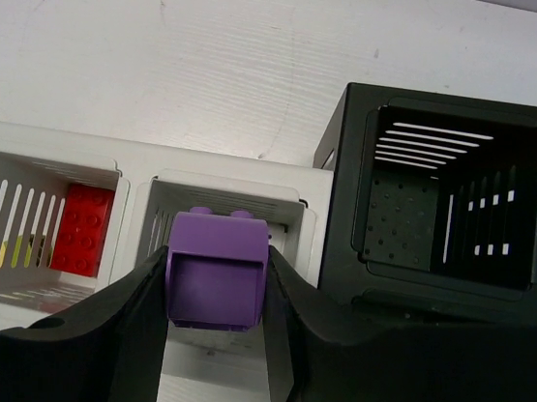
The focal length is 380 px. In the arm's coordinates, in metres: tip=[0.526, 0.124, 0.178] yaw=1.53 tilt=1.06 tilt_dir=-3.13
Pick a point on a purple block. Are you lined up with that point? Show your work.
Purple block: at (216, 282)
Going straight down, the gripper lands at: (217, 254)
Error right in the image: about 0.002 m
Error up in the image: about -0.010 m
Image right, in the arm's axes = (cos(yaw), sin(yaw)) = (cos(1.53), sin(1.53)) = (0.041, 0.999)
Image up, in the arm's axes = (-sin(yaw), cos(yaw)) = (-0.999, 0.041)
Move = error right * image right + error up * image up = 0.002 * (0.041, 0.999) + (-0.010) * (-0.999, 0.041) = (0.010, 0.002) m
New position = tip + move = (0.526, 0.124) + (0.010, 0.002) = (0.536, 0.126) m
Distance to move = sqrt(0.010^2 + 0.002^2) = 0.010 m
Lined up (within 0.02 m)? 0.010 < 0.02, so yes
